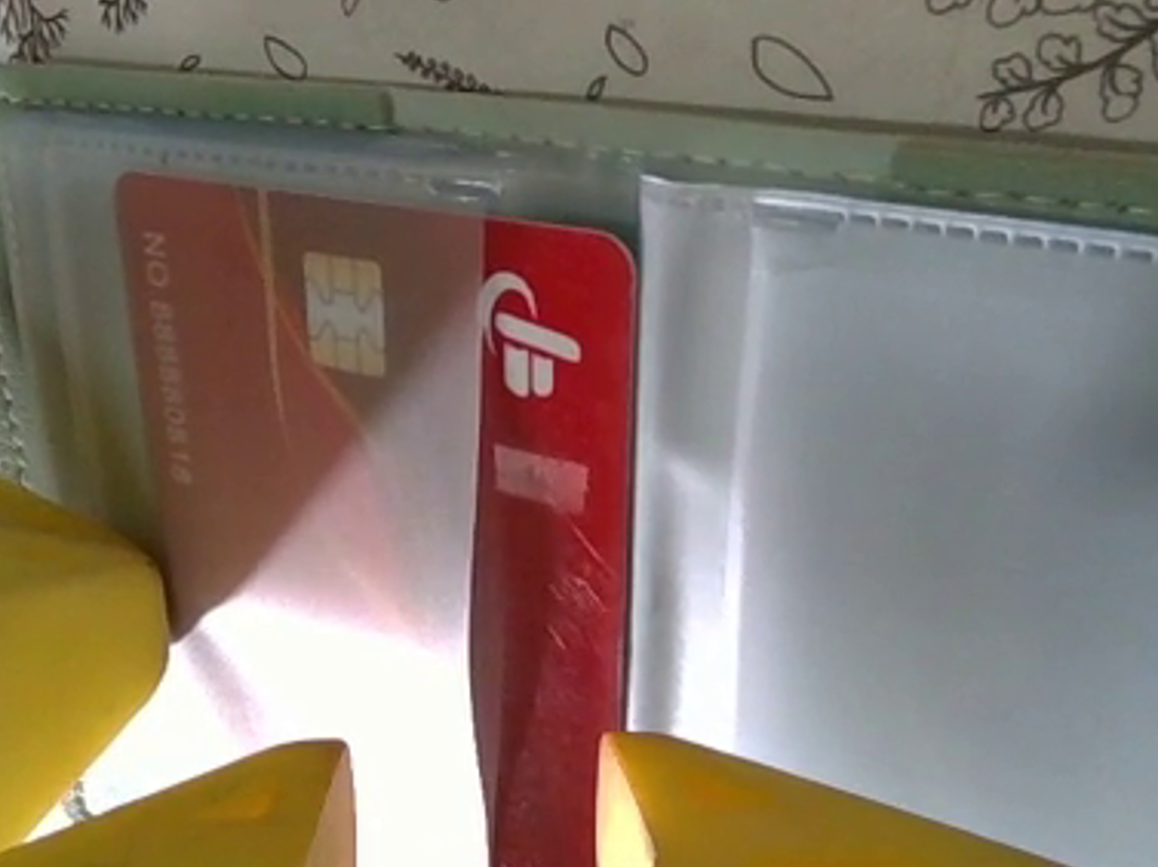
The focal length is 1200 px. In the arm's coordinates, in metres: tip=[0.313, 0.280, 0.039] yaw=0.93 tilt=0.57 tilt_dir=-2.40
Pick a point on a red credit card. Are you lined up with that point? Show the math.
Red credit card: at (554, 616)
Going straight down, the gripper lands at: (585, 674)
Error right in the image ≈ -0.003 m
Error up in the image ≈ 0.005 m
Image right, in the arm's axes = (cos(yaw), sin(yaw)) = (cos(0.93), sin(0.93)) = (0.598, 0.802)
Image up, in the arm's axes = (-sin(yaw), cos(yaw)) = (-0.802, 0.598)
Move = error right × image right + error up × image up = -0.003 × (0.598, 0.802) + 0.005 × (-0.802, 0.598) = (-0.006, 0.001) m
Target = tip + move = (0.313, 0.280) + (-0.006, 0.001) = (0.307, 0.281) m
Distance to move = √((-0.006)² + 0.001²) = 0.006 m
Lined up (within 0.02 m)? 0.006 < 0.02, so yes
